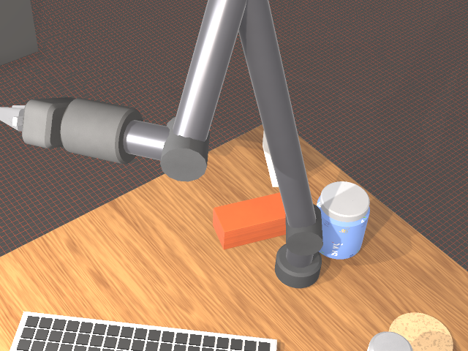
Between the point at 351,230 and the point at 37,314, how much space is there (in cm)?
46.7

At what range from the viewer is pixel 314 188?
128.7 centimetres

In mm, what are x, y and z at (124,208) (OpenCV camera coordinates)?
(-177, 53, 1235)

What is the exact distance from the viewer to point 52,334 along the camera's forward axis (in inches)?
40.94

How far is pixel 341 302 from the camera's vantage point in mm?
1121

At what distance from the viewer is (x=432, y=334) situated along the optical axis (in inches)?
42.65

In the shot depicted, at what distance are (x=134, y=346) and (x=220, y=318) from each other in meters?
0.132

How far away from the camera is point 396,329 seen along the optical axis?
42.78 inches

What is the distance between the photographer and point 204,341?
104.3cm

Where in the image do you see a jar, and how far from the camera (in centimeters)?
[343, 219], 111.1 centimeters

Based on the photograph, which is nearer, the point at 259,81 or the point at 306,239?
the point at 259,81

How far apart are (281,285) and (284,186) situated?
20.2 centimetres

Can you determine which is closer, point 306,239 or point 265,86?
point 265,86

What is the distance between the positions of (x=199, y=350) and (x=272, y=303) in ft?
0.456

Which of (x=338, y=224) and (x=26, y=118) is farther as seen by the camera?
(x=338, y=224)

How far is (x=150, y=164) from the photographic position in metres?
2.285

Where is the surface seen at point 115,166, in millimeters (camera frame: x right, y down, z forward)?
(-353, -27, 2272)

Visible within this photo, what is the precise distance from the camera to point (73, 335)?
1.041 meters
